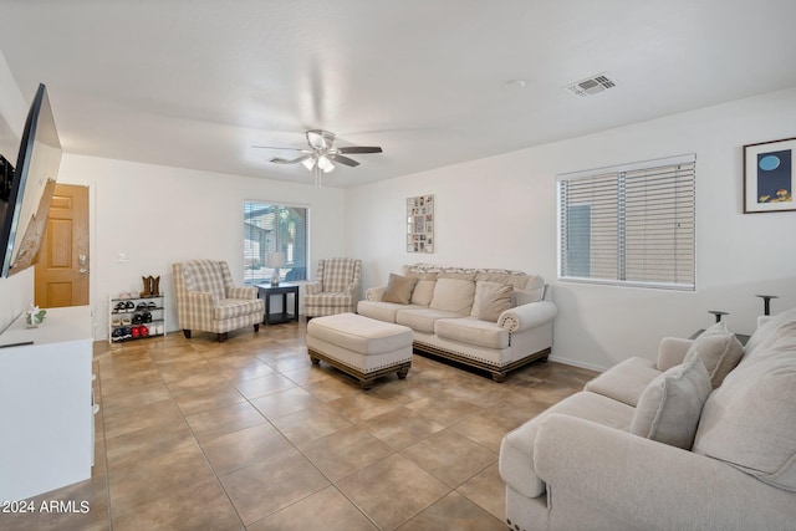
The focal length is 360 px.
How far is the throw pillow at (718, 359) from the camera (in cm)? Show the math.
Edge pixels: (685, 360), (724, 322)
Physical size ≈ 26.1 cm
Size in pixels = √((724 - 685)² + (360 - 322)²) = 54 px
Distance from the camera = focal length × physical size / size in pixels = 360 × 26.1 / 54 = 174.0 cm
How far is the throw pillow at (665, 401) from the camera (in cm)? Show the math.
Edge pixels: (694, 352), (660, 443)
Physical size ≈ 33.5 cm
Size in pixels = √((694 - 660)² + (443 - 352)²) = 97 px
Distance from the camera = focal length × physical size / size in pixels = 360 × 33.5 / 97 = 124.3 cm
